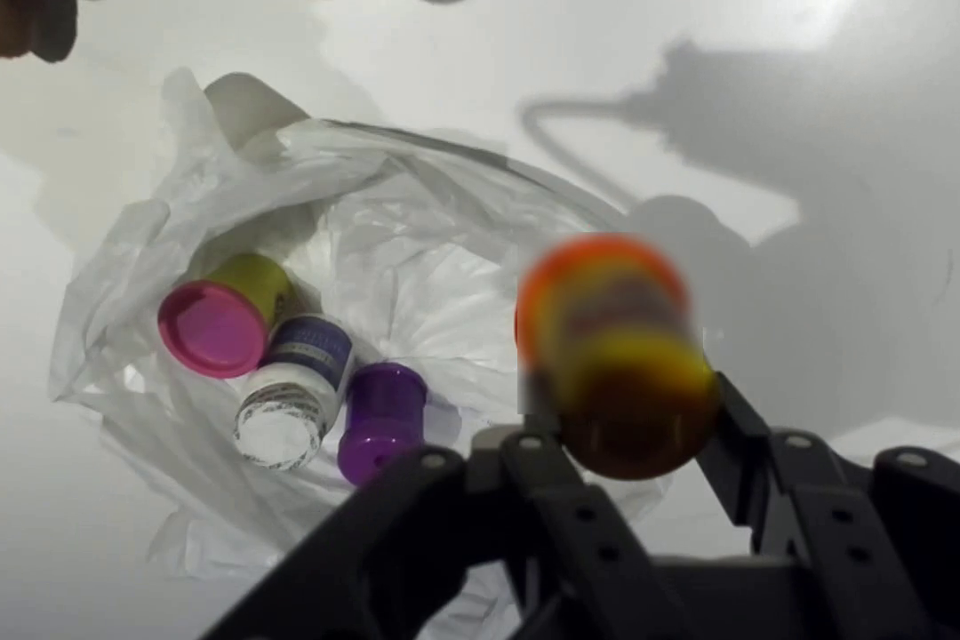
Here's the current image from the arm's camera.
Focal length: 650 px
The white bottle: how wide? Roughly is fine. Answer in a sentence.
Side to side, the width of the white bottle is about 43 millimeters.
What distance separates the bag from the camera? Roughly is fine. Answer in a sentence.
The scene depth at the bag is 307 millimeters.
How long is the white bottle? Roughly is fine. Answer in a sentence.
The estimated length of the white bottle is 83 millimeters.
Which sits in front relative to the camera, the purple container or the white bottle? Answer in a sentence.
Of the purple container and the white bottle, nearest the camera position is the white bottle.
